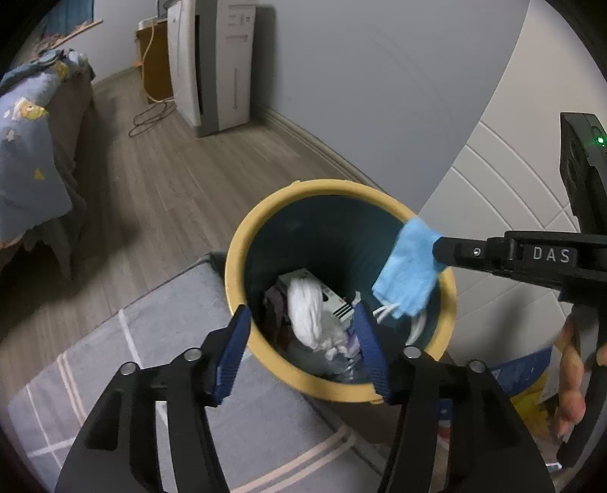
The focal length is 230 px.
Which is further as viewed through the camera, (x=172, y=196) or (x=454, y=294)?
(x=172, y=196)

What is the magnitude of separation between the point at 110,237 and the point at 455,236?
2.615 ft

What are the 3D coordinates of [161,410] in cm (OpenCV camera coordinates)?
(-13.7, 15.4, 15.3)

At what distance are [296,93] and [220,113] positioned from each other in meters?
0.297

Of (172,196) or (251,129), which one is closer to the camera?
(172,196)

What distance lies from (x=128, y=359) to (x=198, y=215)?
448 millimetres

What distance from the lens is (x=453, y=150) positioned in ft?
1.253

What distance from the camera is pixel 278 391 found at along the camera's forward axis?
0.183 meters

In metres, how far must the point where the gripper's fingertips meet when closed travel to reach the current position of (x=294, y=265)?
0.267

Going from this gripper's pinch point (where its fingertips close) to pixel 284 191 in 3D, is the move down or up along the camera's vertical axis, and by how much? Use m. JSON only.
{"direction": "up", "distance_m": 0.105}

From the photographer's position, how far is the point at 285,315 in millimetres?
374

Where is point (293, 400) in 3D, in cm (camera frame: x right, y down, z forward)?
(-1.0, 13.6, 18.1)

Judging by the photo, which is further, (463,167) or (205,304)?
(463,167)

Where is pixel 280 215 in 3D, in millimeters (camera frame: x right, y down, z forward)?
(-29, -41, 274)

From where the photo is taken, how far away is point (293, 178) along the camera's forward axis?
0.678 metres

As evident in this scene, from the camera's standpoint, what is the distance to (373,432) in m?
0.343

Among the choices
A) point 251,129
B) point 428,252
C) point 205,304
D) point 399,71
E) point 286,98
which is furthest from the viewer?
point 251,129

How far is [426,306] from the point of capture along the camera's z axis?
264 mm

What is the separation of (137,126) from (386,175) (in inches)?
43.48

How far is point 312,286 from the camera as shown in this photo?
0.381m

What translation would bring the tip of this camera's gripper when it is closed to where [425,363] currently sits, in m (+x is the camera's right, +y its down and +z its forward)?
(0.043, 0.005, -0.063)

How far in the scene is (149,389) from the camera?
0.058m

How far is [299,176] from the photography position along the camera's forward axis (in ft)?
2.261

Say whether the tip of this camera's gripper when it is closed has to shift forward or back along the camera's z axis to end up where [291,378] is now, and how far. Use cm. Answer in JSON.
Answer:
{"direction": "forward", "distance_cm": 3.4}

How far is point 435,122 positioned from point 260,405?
553 mm

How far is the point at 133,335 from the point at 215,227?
392 millimetres

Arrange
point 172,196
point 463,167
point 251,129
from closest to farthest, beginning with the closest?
point 463,167
point 172,196
point 251,129
